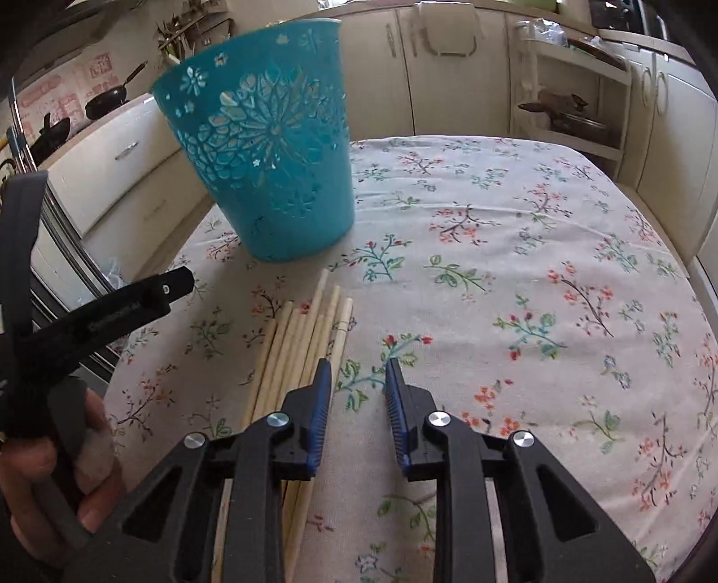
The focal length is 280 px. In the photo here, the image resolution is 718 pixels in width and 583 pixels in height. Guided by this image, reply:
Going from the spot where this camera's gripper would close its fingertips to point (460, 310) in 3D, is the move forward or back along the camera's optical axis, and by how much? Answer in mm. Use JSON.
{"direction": "forward", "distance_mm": 19}

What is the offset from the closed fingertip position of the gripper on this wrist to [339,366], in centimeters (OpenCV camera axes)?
(-1.1, -0.3, 1.0)

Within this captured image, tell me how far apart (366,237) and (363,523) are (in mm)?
182

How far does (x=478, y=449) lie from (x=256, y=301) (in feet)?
0.53

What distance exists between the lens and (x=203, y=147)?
121 mm

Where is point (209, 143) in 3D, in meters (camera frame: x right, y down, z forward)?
(-0.082, -0.087, 0.118)

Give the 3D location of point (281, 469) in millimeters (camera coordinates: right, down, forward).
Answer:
(-21, 45, 62)

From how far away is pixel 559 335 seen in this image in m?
0.12

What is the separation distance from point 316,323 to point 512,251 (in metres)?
0.14

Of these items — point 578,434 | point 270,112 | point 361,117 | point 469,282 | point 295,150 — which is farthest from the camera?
point 361,117

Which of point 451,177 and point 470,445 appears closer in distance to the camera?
point 470,445

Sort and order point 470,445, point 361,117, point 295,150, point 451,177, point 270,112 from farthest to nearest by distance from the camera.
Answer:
point 361,117 > point 451,177 > point 295,150 > point 270,112 > point 470,445

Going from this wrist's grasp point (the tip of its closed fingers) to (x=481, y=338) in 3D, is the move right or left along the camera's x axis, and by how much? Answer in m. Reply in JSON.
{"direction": "right", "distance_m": 0.063}

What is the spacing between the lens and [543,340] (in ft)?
0.41

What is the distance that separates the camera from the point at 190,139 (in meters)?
0.12

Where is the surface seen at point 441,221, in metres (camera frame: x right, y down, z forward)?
(0.064, -0.061, 0.201)

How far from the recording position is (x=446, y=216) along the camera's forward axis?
0.668 feet

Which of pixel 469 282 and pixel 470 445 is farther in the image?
pixel 469 282

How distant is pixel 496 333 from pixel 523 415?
0.154 ft

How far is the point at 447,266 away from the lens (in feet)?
0.56

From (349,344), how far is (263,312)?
0.212ft

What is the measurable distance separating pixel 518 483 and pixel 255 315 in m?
0.17

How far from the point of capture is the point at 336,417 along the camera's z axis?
0.400 ft

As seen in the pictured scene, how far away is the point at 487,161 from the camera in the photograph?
0.26 meters

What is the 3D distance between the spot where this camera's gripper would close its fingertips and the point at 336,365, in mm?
16

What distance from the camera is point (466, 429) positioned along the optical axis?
7.2cm

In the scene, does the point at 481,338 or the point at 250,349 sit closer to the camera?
the point at 481,338
